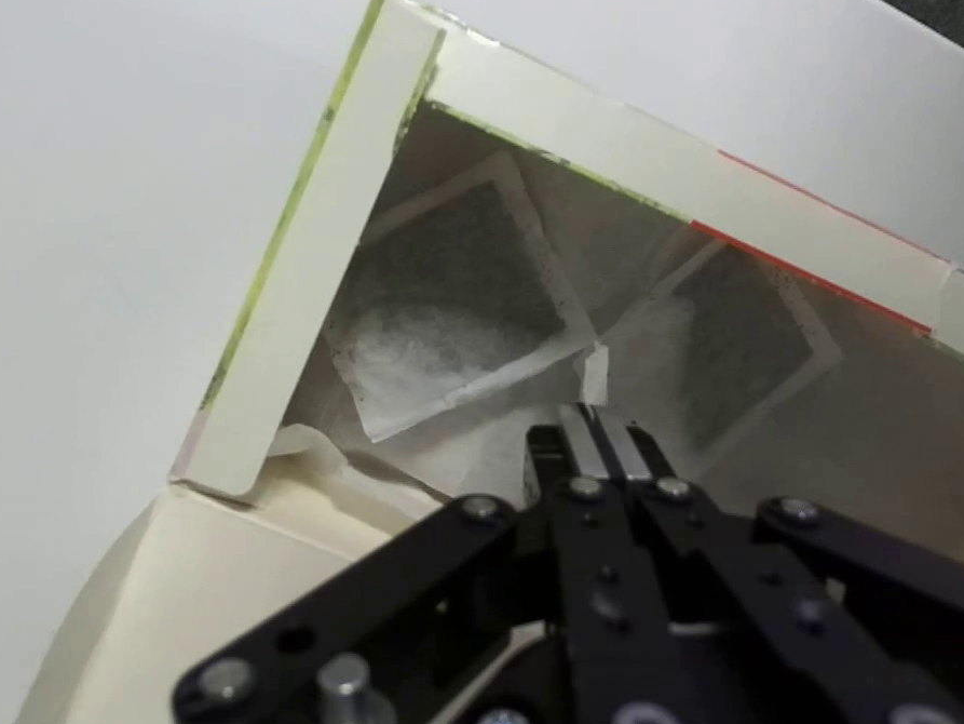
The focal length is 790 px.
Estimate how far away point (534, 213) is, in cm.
24.0
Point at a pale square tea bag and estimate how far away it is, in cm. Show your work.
Position in the image: (458, 314)
Opposite edges: (332, 352), (549, 248)
Size in the image = sqrt((549 - 332)**2 + (352 - 248)**2) = 241 px
Real size ~ 7.6 cm
Distance from the camera = focal length * real size / size in the image = 790 * 7.6 / 241 = 24.9 cm
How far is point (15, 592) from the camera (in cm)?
33.2
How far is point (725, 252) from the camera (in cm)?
25.6
